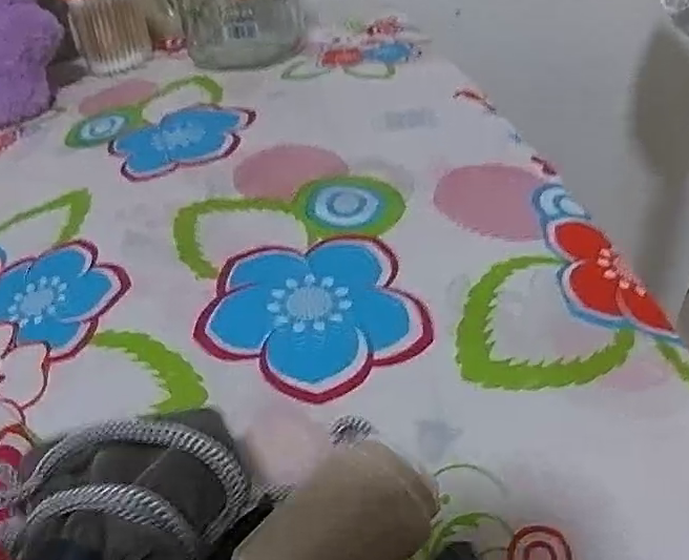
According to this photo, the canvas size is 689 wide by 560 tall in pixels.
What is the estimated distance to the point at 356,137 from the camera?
1.082 feet

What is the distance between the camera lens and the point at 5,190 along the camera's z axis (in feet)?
1.086

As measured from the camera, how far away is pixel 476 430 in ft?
0.590

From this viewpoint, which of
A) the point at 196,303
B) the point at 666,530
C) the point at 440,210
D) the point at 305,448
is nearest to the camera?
the point at 666,530

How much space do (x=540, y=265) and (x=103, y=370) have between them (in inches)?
6.42

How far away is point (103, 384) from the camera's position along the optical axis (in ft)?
0.669

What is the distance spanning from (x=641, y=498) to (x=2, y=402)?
20.6 centimetres

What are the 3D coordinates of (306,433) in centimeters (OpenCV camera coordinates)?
(-1.1, 4.4, 18.3)

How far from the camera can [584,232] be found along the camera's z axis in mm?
254

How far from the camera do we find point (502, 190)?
0.281 m

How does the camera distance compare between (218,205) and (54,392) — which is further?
(218,205)

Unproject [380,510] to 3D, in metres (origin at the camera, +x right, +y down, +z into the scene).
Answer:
(0.006, 0.037, 0.102)

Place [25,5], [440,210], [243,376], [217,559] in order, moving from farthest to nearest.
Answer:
[25,5] → [440,210] → [243,376] → [217,559]

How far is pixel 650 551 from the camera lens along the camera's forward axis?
144 mm

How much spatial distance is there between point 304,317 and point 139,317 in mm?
62

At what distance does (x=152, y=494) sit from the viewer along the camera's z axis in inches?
4.85

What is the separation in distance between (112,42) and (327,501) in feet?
1.484

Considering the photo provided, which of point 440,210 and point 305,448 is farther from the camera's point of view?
point 440,210

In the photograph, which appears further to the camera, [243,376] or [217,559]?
[243,376]

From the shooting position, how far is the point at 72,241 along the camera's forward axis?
27.7 cm

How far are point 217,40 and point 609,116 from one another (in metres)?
0.461

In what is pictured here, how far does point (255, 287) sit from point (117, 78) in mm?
302

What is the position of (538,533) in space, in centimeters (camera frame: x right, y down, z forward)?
(5.1, 6.3, 15.2)
